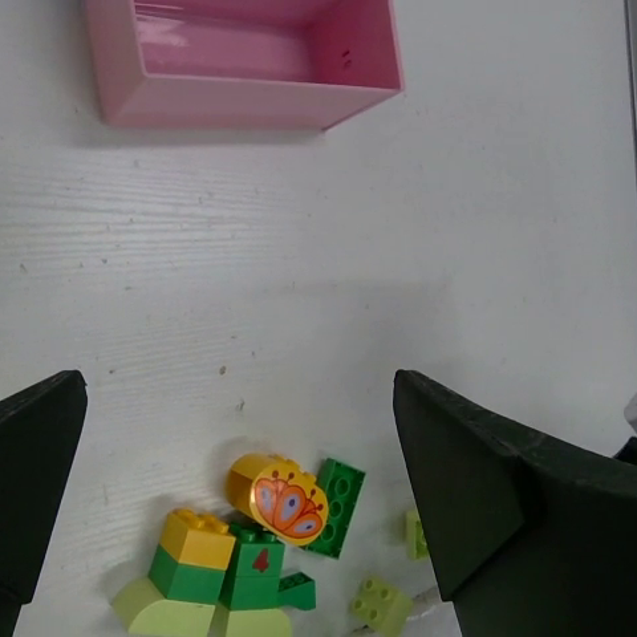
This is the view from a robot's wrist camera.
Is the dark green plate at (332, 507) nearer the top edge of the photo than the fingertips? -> no
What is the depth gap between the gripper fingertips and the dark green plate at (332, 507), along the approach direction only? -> 4.8cm
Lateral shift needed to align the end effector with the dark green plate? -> 6.0cm to the right
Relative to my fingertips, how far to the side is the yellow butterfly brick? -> 2.5cm to the right
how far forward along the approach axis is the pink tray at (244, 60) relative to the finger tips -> 26.9cm
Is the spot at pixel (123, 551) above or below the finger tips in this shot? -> below
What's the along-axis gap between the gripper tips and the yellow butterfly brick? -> 3.5cm
